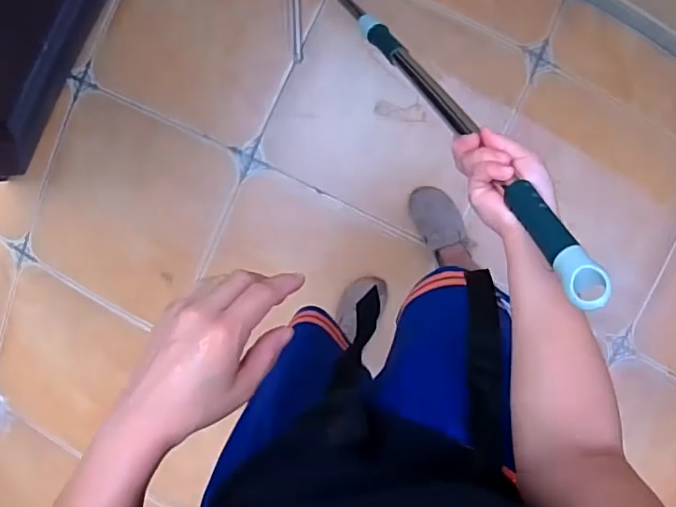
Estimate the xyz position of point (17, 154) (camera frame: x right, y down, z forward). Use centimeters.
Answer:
(-79.8, -24.9, 125.4)

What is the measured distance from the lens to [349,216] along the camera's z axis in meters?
1.299

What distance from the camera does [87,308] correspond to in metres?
1.319

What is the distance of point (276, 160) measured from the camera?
1.301m

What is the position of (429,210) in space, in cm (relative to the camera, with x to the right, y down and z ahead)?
(19.9, -9.3, 123.1)

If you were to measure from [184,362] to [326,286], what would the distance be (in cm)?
98.5

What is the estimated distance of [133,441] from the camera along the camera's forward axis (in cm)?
33.4

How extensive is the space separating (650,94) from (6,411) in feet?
6.315

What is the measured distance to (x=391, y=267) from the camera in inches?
51.02

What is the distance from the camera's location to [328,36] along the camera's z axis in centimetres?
123.6

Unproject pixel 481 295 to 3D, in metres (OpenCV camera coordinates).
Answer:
(0.156, 0.045, 0.608)

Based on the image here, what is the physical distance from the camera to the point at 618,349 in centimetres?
125.3

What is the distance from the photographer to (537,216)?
0.452 meters

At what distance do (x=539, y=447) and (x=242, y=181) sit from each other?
1051mm

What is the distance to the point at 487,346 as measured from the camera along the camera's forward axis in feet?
1.697
